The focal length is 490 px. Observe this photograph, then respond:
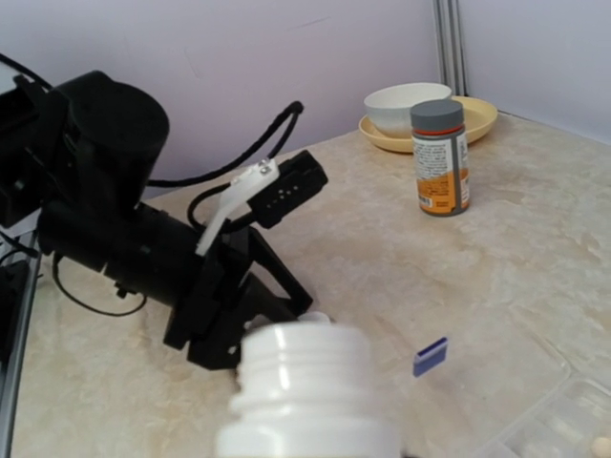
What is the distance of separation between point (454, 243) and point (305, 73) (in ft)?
1.417

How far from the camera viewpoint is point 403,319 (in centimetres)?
36.4

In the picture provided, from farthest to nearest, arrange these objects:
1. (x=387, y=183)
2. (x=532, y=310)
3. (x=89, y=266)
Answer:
1. (x=387, y=183)
2. (x=532, y=310)
3. (x=89, y=266)

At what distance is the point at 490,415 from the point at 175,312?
0.670 ft

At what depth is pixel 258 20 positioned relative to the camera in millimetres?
693

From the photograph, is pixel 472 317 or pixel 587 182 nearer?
pixel 472 317

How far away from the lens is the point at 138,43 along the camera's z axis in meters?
0.640

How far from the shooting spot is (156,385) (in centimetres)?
35.0

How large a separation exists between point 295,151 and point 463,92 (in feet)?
1.169

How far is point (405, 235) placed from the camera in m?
0.469

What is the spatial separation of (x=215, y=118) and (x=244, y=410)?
688 mm

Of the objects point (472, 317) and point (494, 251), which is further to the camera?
point (494, 251)

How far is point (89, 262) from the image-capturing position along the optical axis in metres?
0.297

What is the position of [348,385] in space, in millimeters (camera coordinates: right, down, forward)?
(8, 26, 78)

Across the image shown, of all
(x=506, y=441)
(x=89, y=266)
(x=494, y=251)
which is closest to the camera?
(x=506, y=441)

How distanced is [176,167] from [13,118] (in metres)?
0.441

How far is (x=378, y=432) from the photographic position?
7.4 cm

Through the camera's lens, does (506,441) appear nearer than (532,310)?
Yes

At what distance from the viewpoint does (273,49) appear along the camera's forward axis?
720 mm

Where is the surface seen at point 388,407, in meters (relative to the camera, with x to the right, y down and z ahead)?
(0.055, 0.112, 0.294)

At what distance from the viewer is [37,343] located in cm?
42.6

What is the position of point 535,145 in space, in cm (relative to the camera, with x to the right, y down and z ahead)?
(30.4, -10.9, 59.1)

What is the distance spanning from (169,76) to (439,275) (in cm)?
48.6
